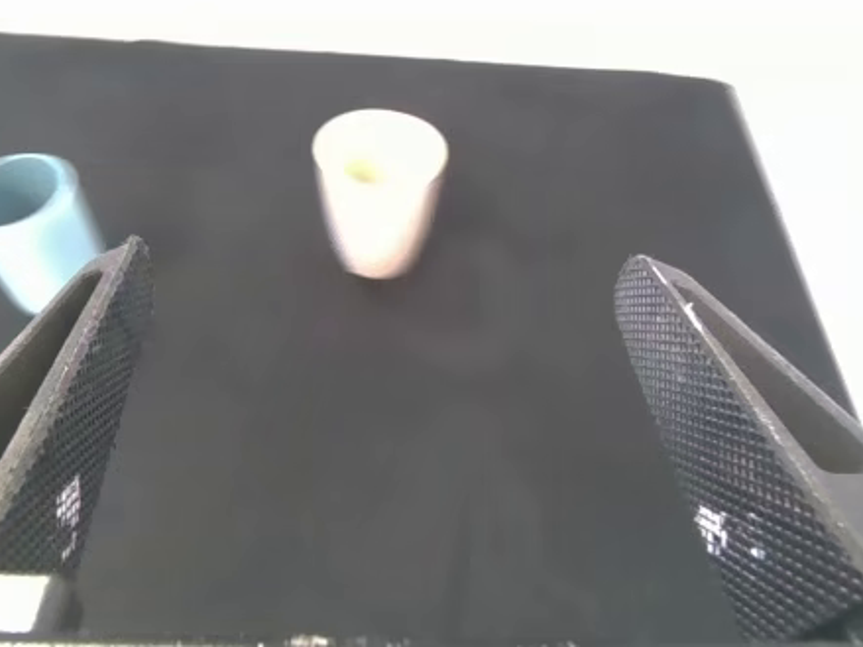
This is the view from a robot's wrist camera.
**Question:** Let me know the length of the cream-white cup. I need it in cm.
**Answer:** 11.7 centimeters

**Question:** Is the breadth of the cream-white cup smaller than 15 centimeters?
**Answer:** Yes

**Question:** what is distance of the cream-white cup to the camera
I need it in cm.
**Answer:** 39.4 centimeters

